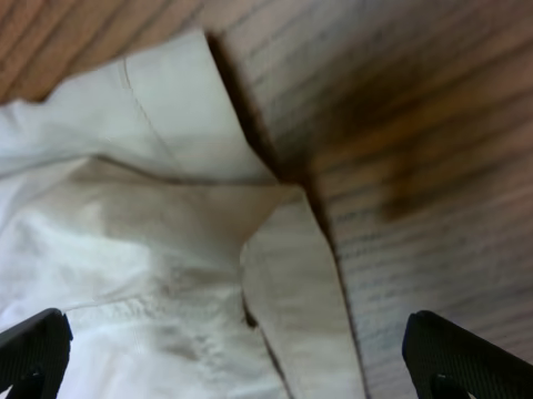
### Horizontally speaking, is the cloth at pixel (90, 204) right of the tool tip? Write 1 for yes and 0 for no.
0

### What's the approach-axis offset to the cloth from the fingertips? A rough figure will do.
That'd be 5cm.

### How far is the cloth from the tool's pointing line, up or down, in the wrist camera image? A rough figure will do.
Roughly 1cm up.

